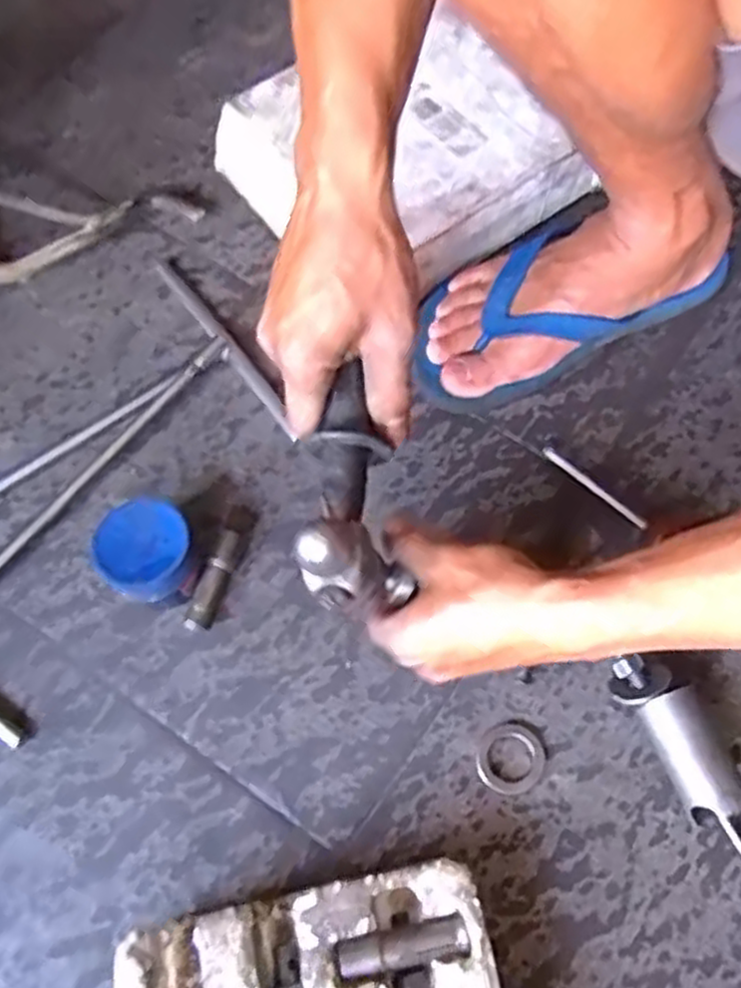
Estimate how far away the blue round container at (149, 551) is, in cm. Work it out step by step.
Endpoints: (144, 497), (144, 603)
Actual span ~ 7.2 cm
Span in pixels = 603 - 497 = 106 px
Focal length ~ 760 px
Depth = focal length * actual span / span in pixels = 760 * 7.2 / 106 = 51.6 cm
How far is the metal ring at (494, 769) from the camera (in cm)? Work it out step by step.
Endpoints: (511, 720), (511, 797)
Actual span ~ 4.8 cm
Span in pixels = 797 - 720 = 77 px
Depth = focal length * actual span / span in pixels = 760 * 4.8 / 77 = 47.4 cm
